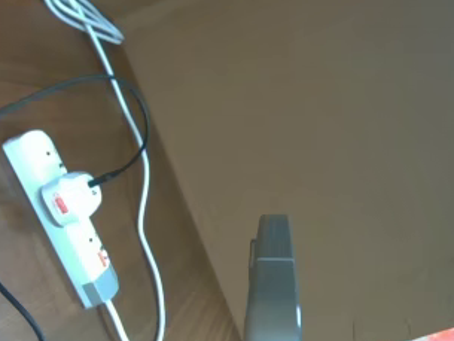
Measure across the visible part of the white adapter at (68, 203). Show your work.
Actual size ≈ 20.0 cm
Opposite edges: (32, 131), (114, 293)
Size in the image = √((114 - 32)² + (293 - 131)²) = 182 px
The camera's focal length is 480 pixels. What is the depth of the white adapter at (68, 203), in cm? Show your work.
Distance from the camera = focal length × actual size / size in the image = 480 × 20.0 / 182 = 52.7 cm
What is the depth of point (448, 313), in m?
0.95
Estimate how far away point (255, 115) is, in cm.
87.4
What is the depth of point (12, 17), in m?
0.58
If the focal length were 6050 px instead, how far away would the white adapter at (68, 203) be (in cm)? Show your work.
Distance from the camera = focal length × actual size / size in the image = 6050 × 20.0 / 182 = 664.8 cm
